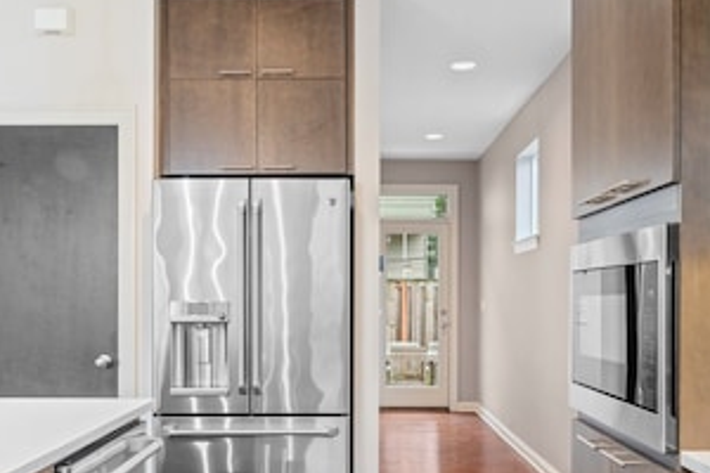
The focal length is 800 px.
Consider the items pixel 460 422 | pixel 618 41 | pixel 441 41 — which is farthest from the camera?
pixel 460 422

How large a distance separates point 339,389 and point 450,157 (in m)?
5.36

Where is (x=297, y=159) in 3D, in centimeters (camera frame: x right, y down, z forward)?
(-28, -36, 393)

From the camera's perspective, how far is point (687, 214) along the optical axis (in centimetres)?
160

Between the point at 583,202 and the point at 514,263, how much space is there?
4.59m

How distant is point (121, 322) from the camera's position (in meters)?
3.81

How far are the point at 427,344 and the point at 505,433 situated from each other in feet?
6.76

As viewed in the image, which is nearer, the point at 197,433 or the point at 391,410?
the point at 197,433

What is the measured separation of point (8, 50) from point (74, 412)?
253cm

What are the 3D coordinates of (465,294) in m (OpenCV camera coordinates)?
(1.19, 0.64, 8.62)

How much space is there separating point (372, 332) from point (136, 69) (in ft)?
5.53

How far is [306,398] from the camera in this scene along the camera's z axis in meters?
3.68

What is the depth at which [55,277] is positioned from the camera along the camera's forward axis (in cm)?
385

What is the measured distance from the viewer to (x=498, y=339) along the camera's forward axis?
24.0 feet

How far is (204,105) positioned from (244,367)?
1.30 metres

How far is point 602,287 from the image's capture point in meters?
2.00

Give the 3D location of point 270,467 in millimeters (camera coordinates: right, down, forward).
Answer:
(-392, 1078, 3635)

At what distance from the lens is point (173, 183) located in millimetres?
3771

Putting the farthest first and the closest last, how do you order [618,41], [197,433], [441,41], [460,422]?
1. [460,422]
2. [441,41]
3. [197,433]
4. [618,41]

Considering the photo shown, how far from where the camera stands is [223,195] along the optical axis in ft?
12.3

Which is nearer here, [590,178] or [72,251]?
[590,178]

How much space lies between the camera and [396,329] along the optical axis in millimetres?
8833

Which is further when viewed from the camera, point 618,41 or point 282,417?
point 282,417
